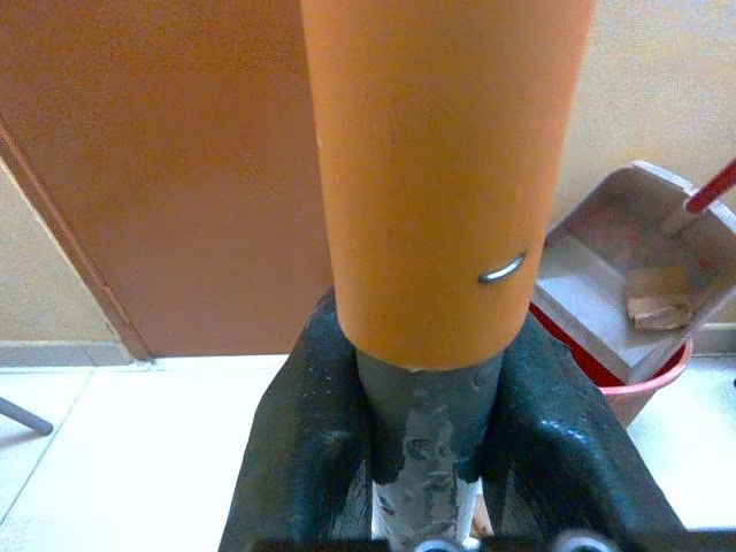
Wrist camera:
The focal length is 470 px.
Q1. Tell me the distance between the camera and the surface at column 608, row 55. Report lengths in cm. A rough figure will do.
A1. about 61 cm

Q2. distance from camera to the surface at column 73, row 244 in cm? A rough figure will do.
A2. about 83 cm

Q3. If you measured from the camera, would the surface at column 694, row 216 or the surface at column 399, row 422 be closer?
A3. the surface at column 399, row 422

Q4. What depth would a depth sensor at the camera report for the surface at column 443, row 455 in cm? A rough figure will do.
A4. about 7 cm

Q5. Distance from the surface at column 443, row 455 to the surface at column 489, row 362 in cm? A rough figure will do.
A5. about 2 cm

Q6. For this image, is the camera closer to the surface at column 489, row 362 or not, when compared with the surface at column 28, row 297?
A6. yes

Q7. I'm wondering how far the surface at column 28, row 297 is from the surface at column 694, row 216. Report lengths in cm. A rough figure will do.
A7. about 115 cm

